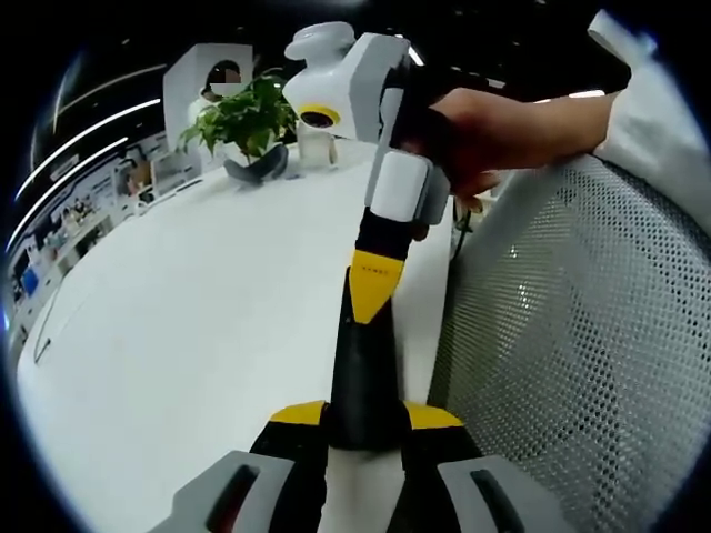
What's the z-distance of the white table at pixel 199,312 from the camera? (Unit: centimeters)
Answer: 18.4 cm
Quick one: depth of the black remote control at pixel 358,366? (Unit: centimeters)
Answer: 12.7 cm
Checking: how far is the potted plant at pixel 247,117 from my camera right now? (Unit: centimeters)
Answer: 42.3 cm
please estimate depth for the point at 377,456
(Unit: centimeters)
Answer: 10.4 cm
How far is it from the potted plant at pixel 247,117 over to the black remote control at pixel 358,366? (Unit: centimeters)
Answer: 63.5 cm
